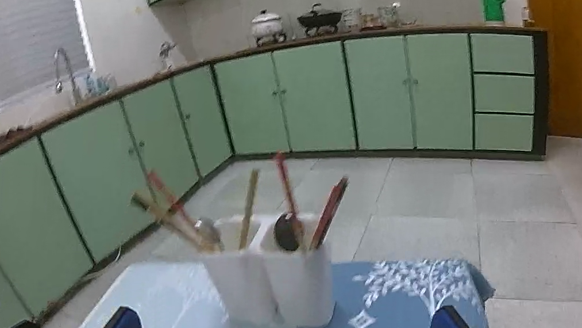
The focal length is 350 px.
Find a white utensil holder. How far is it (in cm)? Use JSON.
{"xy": [300, 277], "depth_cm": 37.0}
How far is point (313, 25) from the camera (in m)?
2.067
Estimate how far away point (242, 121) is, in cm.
240.0
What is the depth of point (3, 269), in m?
1.094
